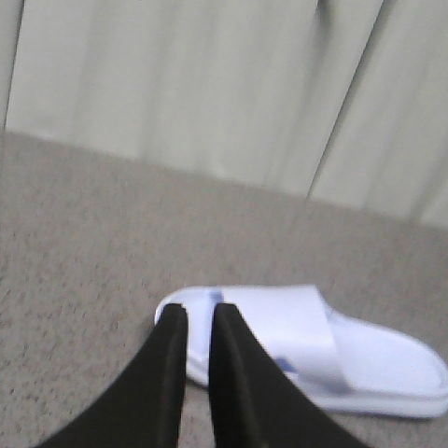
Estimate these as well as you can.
side offset the slipper at (x=352, y=364) = right 11.6 centimeters
end effector to the slipper at (x=352, y=364) axial = 18.7 centimeters
